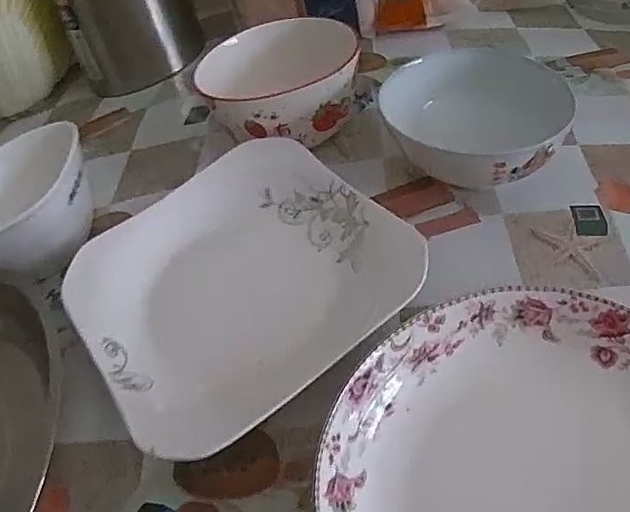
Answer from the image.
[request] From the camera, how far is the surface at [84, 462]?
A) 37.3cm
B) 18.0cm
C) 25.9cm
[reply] C)
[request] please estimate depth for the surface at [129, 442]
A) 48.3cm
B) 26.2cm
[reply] B)
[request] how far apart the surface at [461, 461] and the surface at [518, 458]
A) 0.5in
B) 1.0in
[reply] B)
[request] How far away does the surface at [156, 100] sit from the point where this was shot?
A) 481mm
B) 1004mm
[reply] A)
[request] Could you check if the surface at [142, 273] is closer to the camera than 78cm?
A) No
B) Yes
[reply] B)
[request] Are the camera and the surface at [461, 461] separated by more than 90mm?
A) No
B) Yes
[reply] B)
